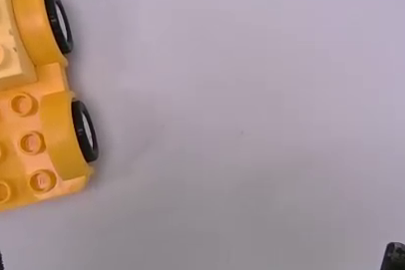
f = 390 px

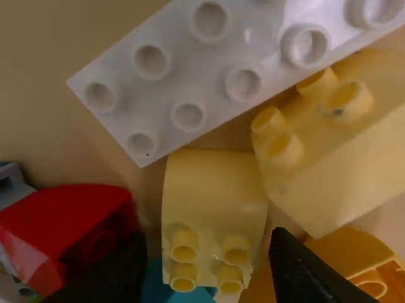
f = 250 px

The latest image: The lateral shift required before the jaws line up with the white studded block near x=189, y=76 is 0.5 cm to the left.
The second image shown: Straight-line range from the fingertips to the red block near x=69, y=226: 4.9 cm.
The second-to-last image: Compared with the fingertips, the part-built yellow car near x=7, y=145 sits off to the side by 7.3 cm to the left.
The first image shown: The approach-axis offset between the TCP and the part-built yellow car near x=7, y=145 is 6.5 cm.
